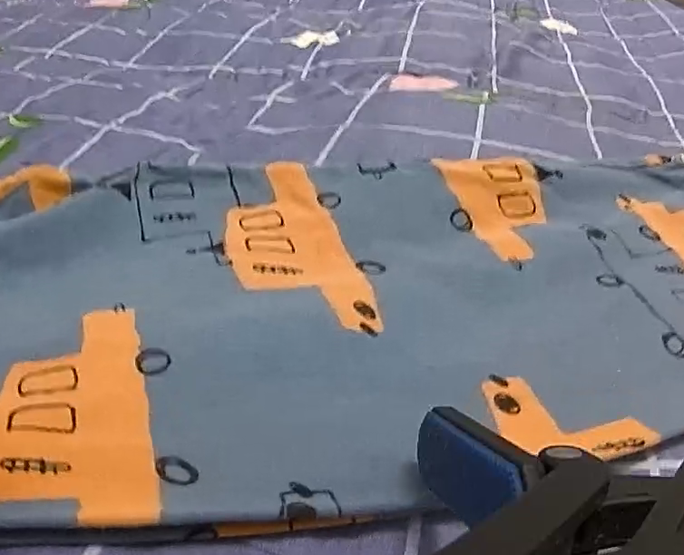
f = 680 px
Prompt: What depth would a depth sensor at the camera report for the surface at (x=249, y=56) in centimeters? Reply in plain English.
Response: Around 47 cm.

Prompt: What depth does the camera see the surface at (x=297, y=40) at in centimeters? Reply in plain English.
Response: Roughly 51 cm.

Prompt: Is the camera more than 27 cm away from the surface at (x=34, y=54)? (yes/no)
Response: yes

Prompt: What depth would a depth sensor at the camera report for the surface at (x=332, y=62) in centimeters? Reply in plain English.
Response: It's roughly 46 cm from the lens.

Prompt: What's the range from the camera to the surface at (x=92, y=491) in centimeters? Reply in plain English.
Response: Roughly 14 cm.

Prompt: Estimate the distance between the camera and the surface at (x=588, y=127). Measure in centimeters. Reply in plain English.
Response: Maybe 39 cm.

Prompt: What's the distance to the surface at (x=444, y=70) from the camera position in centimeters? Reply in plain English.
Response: The depth is 44 cm.

